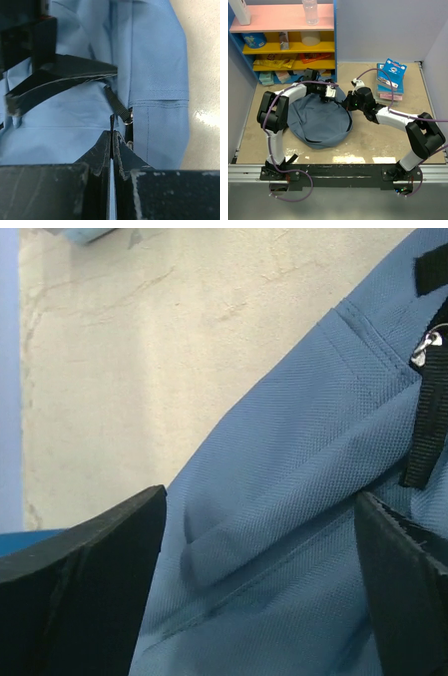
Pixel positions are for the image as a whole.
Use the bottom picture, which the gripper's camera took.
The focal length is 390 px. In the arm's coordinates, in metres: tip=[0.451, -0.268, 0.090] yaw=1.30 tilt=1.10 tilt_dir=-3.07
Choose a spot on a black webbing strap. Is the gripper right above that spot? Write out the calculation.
Black webbing strap: at (437, 411)
Spot straight below the gripper: (259, 503)
Offset right in the image ≈ 0.066 m
Offset up in the image ≈ 0.028 m
Image right, in the arm's axes = (cos(yaw), sin(yaw)) = (cos(1.30), sin(1.30)) = (0.267, 0.964)
Image up, in the arm's axes = (-sin(yaw), cos(yaw)) = (-0.964, 0.267)
Move = offset right × image right + offset up × image up = 0.066 × (0.267, 0.964) + 0.028 × (-0.964, 0.267) = (-0.009, 0.071) m
Target = tip + move = (0.451, -0.268) + (-0.009, 0.071) = (0.442, -0.197) m
Distance to move = √((-0.009)² + 0.071²) = 0.072 m
Lined up (within 0.02 m)? 0.072 ≥ 0.02, so no
